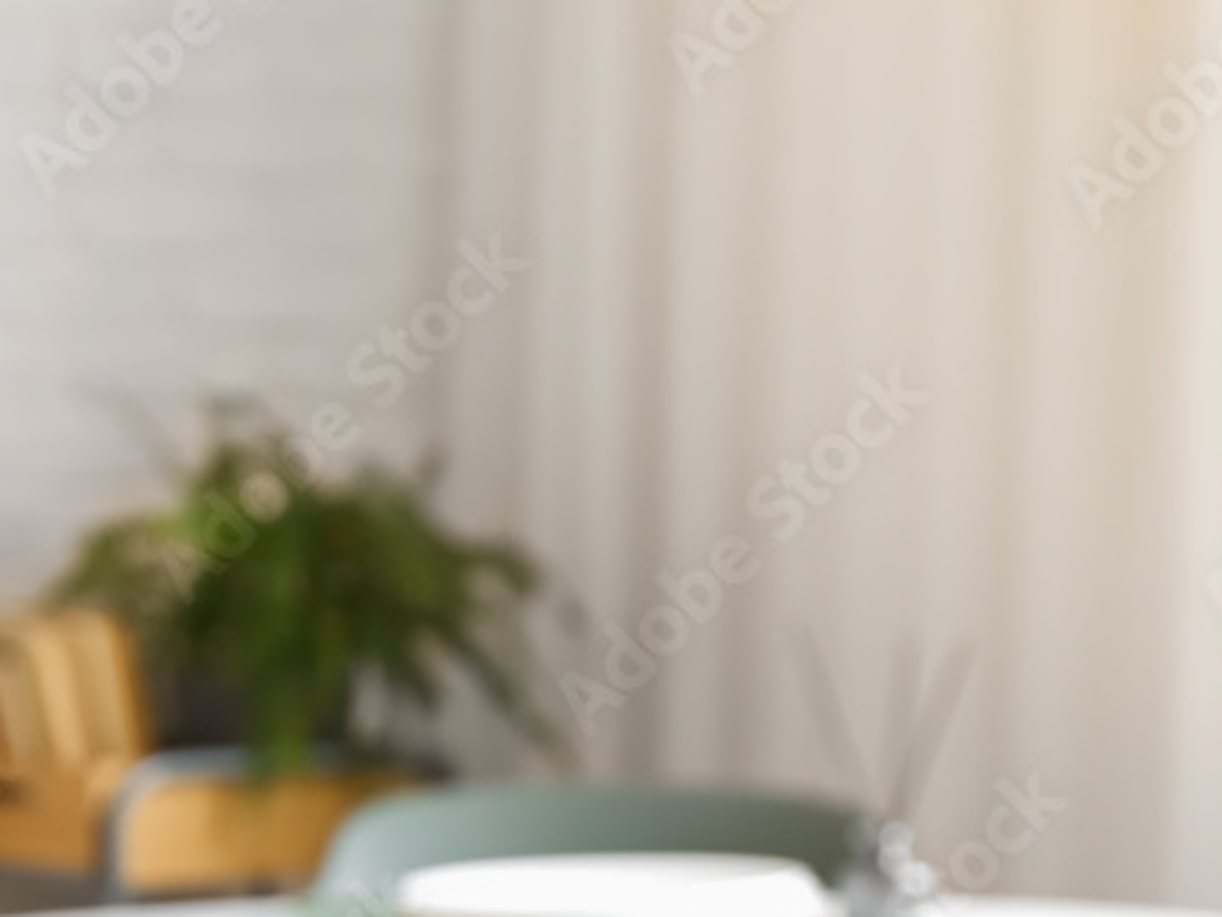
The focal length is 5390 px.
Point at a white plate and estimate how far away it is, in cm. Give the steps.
Position in the image: (612, 902)
Opposite edges: (395, 902), (829, 899)
Size in pixels = sqrt((829 - 395)**2 + (902 - 899)**2) = 434 px
Real size ~ 26.7 cm
Distance = focal length * real size / size in pixels = 5390 * 26.7 / 434 = 331.6 cm
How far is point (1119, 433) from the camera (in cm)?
440.2
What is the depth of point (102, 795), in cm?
444.9
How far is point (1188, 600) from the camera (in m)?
4.304
